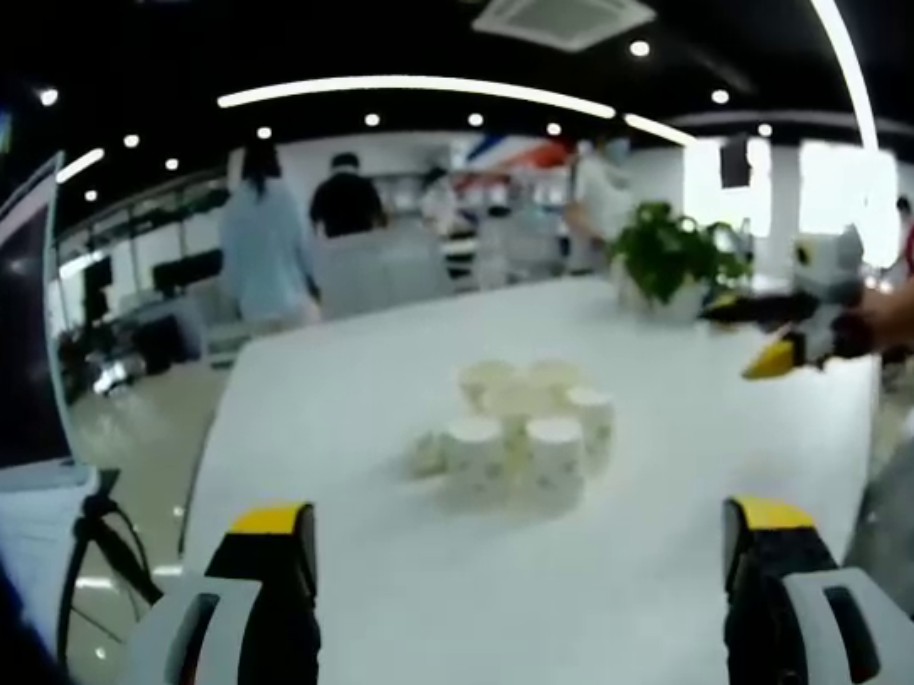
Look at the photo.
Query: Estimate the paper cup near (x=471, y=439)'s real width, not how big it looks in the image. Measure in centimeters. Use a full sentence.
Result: The paper cup near (x=471, y=439) is roughly 5.3 cm across.
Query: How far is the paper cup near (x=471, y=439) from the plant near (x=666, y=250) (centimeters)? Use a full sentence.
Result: The distance from the paper cup near (x=471, y=439) to the plant near (x=666, y=250) is 67.1 cm.
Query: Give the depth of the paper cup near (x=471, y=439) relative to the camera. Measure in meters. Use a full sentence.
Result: From where the picture was taken, the paper cup near (x=471, y=439) is about 0.306 m away.
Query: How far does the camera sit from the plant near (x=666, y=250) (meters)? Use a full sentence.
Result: The depth of the plant near (x=666, y=250) is 0.748 m.
